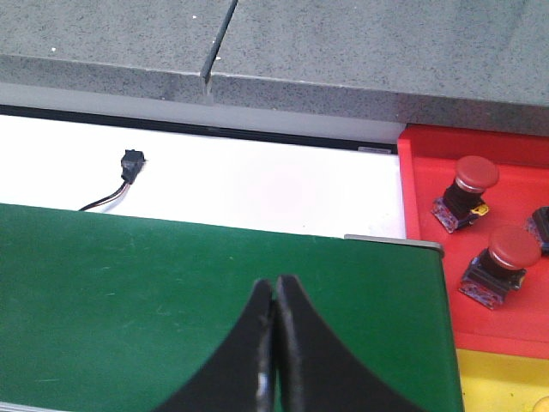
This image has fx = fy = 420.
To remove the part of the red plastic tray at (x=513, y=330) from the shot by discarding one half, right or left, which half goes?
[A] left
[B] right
[B]
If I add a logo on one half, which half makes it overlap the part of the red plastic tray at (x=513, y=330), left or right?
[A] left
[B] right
[B]
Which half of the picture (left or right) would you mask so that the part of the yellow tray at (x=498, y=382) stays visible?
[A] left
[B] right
[A]
